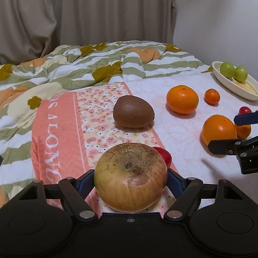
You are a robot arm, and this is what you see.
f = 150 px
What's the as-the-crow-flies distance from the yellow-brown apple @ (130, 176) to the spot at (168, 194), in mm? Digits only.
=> 78
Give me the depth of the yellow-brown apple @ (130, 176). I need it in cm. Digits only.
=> 11.2
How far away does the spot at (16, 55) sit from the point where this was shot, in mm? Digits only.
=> 839
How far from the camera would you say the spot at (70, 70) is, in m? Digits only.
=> 0.715
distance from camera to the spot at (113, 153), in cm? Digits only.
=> 13.2
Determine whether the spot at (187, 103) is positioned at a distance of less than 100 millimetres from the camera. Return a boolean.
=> False
